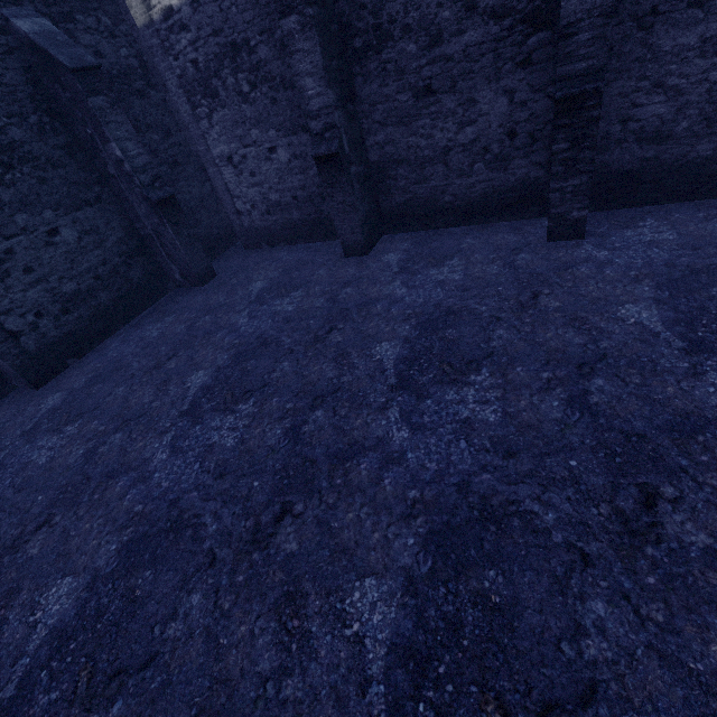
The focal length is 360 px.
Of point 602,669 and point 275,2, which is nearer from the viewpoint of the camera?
point 602,669

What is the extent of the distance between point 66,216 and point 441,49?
8.30 m

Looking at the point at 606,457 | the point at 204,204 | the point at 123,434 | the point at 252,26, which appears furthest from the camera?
the point at 204,204

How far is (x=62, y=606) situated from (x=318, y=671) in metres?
2.86

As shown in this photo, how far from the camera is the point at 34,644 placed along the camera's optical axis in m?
3.39

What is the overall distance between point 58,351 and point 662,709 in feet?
33.8

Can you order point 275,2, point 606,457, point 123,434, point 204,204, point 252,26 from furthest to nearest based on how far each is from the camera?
point 204,204 > point 252,26 > point 275,2 > point 123,434 > point 606,457

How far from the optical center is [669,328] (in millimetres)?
4305

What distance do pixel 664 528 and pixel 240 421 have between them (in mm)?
4666

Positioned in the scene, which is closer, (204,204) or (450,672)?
(450,672)

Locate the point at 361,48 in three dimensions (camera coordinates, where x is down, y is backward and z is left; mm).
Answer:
(-5843, -6762, -53)

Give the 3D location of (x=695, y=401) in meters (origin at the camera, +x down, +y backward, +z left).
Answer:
(0.42, -3.52, -3.30)

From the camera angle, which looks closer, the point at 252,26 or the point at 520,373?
the point at 520,373

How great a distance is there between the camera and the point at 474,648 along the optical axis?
2.54 meters

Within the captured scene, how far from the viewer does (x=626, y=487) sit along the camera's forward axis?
308 centimetres

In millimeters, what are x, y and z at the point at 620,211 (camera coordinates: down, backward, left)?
(-2809, -6836, -4988)

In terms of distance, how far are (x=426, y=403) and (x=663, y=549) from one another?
7.93 feet

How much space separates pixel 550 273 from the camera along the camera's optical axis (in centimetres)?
584

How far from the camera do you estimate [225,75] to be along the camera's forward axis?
8000 mm

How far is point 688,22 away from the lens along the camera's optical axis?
202 inches

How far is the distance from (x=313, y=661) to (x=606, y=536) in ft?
8.16

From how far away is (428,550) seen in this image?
10.2 feet

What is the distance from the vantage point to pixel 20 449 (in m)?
5.98
